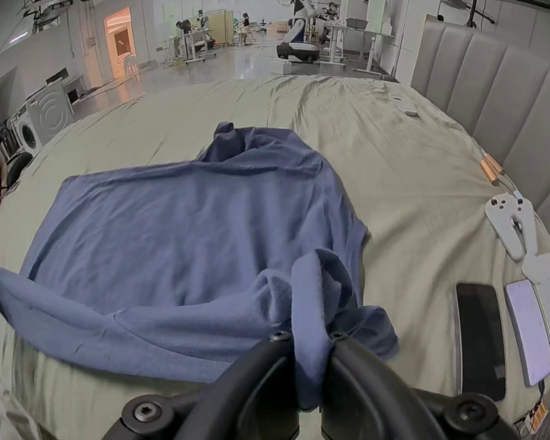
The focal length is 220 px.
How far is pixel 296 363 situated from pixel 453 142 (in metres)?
0.647

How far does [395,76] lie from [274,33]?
4.381 metres

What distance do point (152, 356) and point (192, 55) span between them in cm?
640.7

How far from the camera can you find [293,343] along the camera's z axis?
8.3cm

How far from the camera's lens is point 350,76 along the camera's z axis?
8.690 feet

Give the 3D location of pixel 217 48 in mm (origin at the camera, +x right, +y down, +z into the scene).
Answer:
(-1892, -4956, 5155)

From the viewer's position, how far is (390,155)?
0.393 m

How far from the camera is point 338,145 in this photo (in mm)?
419

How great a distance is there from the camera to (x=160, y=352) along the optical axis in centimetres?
17.3

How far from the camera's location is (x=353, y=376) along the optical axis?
5.8 centimetres

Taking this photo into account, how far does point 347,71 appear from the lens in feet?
9.323

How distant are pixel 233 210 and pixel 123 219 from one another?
197mm

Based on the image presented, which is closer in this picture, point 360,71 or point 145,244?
point 145,244

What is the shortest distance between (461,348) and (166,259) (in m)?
0.375

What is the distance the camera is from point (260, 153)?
38.1 centimetres

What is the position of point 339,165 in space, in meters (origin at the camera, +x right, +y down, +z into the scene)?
(0.113, -0.097, 0.374)

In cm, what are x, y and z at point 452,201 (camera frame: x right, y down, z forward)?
(30.7, -3.5, 30.3)

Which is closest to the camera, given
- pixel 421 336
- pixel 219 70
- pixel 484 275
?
pixel 421 336

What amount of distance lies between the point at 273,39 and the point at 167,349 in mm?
7135

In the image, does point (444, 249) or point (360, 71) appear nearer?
point (444, 249)

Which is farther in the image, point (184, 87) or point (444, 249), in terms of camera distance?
point (184, 87)

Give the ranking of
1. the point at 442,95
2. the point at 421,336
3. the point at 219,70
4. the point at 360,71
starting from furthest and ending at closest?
the point at 219,70 → the point at 360,71 → the point at 442,95 → the point at 421,336

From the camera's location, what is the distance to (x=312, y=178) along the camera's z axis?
1.159 ft
